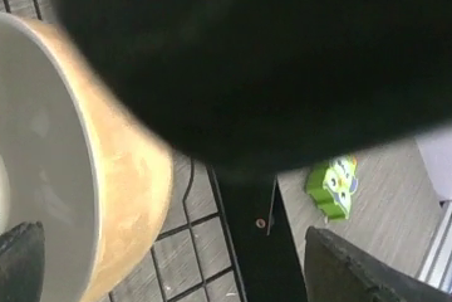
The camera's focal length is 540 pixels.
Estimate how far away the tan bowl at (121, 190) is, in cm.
17.5
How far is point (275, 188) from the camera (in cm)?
32.1
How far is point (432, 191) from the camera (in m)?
0.723
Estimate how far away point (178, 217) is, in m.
0.324
